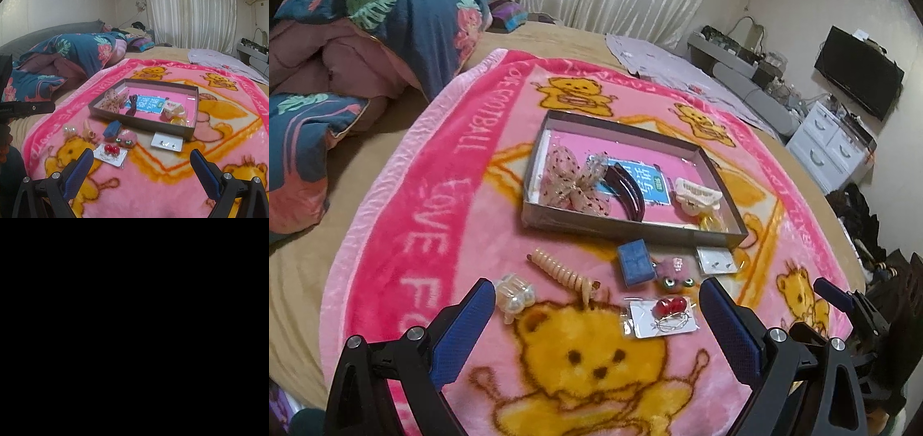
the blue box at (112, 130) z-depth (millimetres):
266
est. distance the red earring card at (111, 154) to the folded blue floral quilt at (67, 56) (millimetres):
540
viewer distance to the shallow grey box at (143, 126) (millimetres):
282
